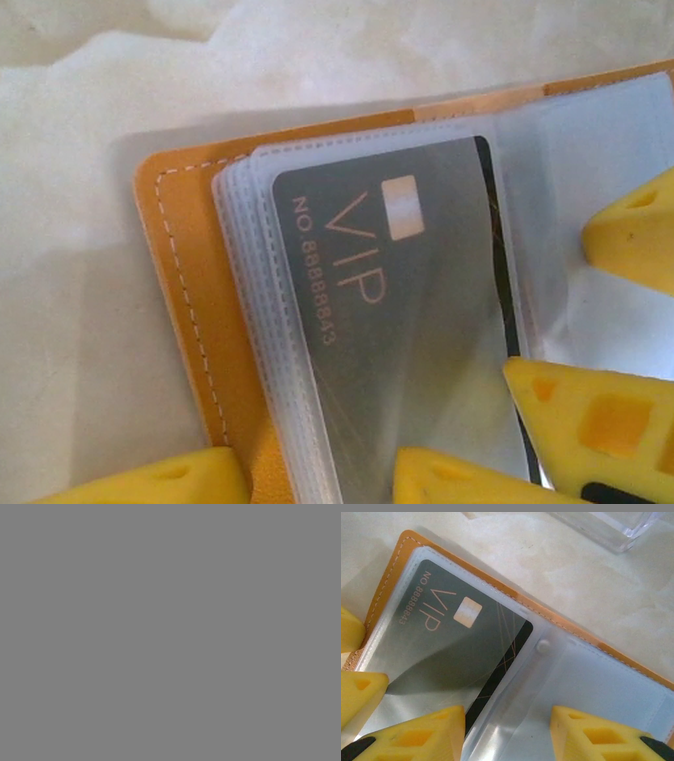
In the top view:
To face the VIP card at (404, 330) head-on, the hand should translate 18 mm right and 22 mm up.
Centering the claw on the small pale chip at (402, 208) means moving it 17 mm right and 43 mm up.
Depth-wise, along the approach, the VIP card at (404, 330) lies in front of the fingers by 13 mm.
